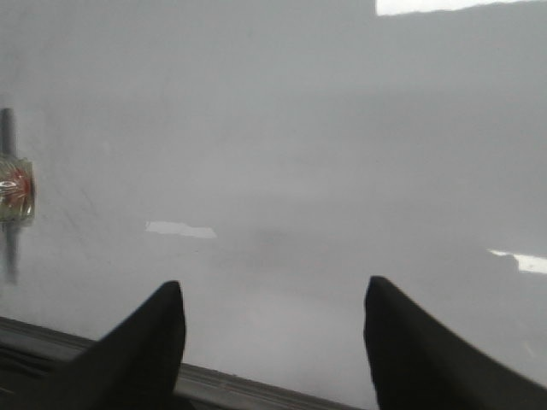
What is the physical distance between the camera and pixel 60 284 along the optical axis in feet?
0.998

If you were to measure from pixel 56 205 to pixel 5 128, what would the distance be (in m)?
0.076

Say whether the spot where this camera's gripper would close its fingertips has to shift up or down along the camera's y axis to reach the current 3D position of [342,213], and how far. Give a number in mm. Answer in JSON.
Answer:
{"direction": "up", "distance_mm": 22}

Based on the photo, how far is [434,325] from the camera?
8.8cm

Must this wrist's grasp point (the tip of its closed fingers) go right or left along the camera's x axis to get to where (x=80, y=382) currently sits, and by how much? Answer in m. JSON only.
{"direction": "left", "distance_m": 0.033}

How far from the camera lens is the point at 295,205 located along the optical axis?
239 millimetres

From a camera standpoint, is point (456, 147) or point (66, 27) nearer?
point (456, 147)

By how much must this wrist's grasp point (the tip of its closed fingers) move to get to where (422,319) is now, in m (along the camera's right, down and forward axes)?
(0.031, -0.005, -0.027)

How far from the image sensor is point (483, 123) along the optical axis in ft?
0.665

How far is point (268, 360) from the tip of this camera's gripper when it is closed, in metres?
0.146

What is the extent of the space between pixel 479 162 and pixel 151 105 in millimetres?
196

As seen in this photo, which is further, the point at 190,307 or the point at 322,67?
the point at 190,307

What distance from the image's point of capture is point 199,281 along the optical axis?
263 mm

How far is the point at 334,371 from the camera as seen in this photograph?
23.4cm

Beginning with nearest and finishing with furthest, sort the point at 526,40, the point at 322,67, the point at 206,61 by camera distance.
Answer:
1. the point at 526,40
2. the point at 322,67
3. the point at 206,61

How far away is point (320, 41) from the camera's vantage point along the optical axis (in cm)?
22.9

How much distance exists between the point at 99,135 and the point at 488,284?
0.830ft

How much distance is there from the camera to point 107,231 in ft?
0.945

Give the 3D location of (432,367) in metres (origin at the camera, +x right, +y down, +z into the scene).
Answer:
(0.027, 0.030, 0.074)

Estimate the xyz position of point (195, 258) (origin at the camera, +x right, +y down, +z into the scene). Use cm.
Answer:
(-5.1, 4.0, 26.4)

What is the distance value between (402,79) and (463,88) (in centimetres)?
3.0

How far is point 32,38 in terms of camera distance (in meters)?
0.306

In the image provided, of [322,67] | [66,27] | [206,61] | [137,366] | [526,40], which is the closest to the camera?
[137,366]

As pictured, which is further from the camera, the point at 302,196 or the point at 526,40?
the point at 302,196

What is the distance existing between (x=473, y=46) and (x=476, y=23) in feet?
0.035

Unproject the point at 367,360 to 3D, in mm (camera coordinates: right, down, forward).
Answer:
(49, 89, 227)

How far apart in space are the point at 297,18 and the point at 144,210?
0.503ft
